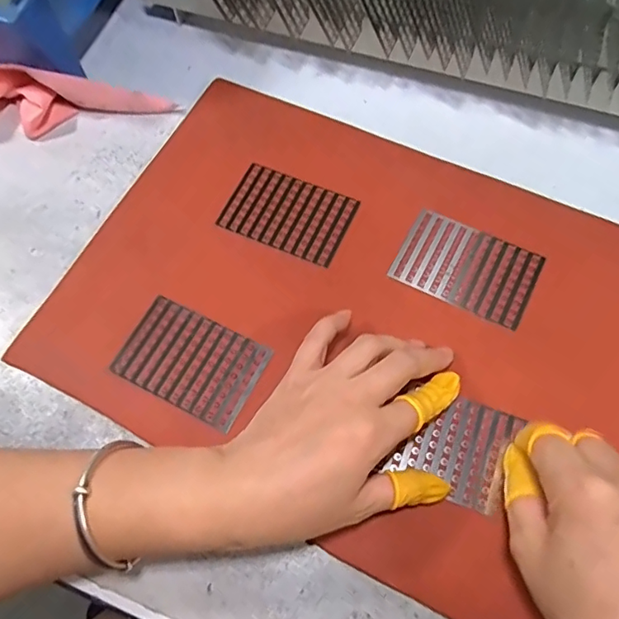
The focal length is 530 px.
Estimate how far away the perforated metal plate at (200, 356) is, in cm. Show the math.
Edges: (133, 329), (250, 393)
True size ≈ 8.1 cm
Size in pixels = sqrt((250 - 133)^2 + (393 - 329)^2) = 133 px
Depth = focal length * true size / size in pixels = 530 * 8.1 / 133 = 32.3 cm
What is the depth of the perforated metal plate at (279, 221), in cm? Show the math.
Edges: (232, 193), (344, 236)
True size ≈ 8.2 cm
Size in pixels = sqrt((344 - 232)^2 + (236 - 193)^2) = 120 px
Depth = focal length * true size / size in pixels = 530 * 8.2 / 120 = 36.2 cm
